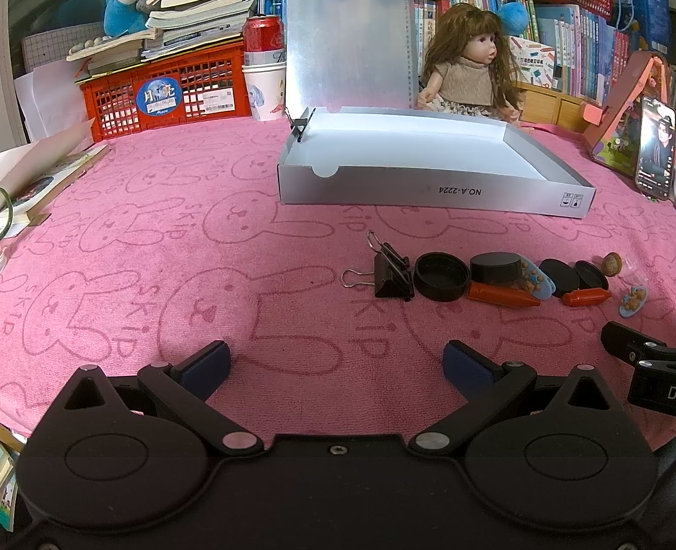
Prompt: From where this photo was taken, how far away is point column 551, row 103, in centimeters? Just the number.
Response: 52.1

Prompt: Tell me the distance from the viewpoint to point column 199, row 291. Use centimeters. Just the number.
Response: 19.1

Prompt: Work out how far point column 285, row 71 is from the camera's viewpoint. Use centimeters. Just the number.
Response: 46.0

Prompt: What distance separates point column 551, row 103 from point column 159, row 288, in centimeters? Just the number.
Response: 75.7

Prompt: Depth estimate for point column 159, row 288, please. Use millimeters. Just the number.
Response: 193

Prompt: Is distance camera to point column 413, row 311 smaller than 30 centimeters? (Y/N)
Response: Y

